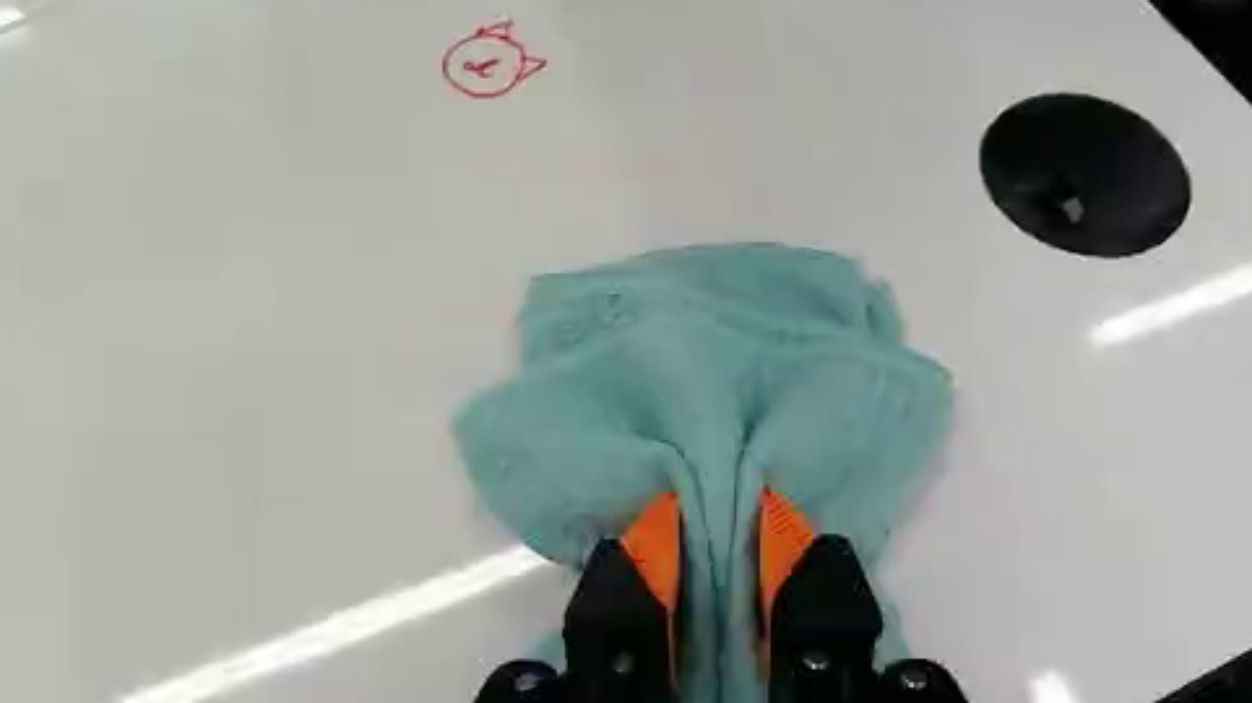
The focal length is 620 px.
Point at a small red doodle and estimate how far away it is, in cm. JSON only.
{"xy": [488, 63], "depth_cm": 30.2}
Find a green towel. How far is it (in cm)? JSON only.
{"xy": [714, 350], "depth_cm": 22.0}
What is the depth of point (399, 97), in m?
0.294
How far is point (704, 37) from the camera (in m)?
0.307
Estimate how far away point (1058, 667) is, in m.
0.200
